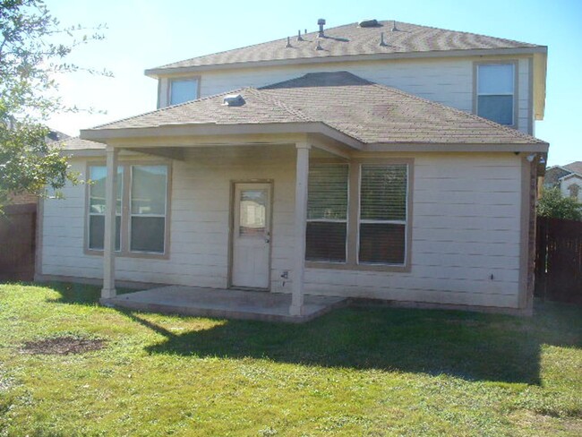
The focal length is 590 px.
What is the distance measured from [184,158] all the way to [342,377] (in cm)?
721

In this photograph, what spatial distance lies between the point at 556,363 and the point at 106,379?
16.5ft

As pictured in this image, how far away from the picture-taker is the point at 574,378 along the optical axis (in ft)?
20.6

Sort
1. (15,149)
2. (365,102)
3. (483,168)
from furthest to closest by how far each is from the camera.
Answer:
(365,102)
(483,168)
(15,149)

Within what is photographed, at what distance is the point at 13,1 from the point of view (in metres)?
4.67

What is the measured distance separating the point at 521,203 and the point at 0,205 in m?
8.07

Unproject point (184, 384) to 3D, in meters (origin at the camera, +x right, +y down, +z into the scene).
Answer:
(-1.04, 1.63, 5.80)

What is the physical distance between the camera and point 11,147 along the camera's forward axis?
4629 millimetres

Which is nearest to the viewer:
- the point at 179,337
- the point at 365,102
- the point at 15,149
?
the point at 15,149

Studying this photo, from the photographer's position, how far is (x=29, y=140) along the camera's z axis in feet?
15.9

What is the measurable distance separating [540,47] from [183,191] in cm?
790

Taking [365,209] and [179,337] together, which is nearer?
[179,337]

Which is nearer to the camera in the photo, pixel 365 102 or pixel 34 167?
pixel 34 167

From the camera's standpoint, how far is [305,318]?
8836mm

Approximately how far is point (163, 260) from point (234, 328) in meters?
4.30

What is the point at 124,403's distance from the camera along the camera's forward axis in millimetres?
5266

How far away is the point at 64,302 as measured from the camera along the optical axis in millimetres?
10484

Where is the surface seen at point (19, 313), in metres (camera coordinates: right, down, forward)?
(-4.27, 1.50, 9.31)

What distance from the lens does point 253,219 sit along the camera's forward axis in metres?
11.8

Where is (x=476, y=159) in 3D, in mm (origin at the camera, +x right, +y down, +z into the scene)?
(3185, -1005, 10148)

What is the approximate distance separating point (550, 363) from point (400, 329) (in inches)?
84.9

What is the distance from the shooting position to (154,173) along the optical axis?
1250 cm

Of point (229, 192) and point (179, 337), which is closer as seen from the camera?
point (179, 337)
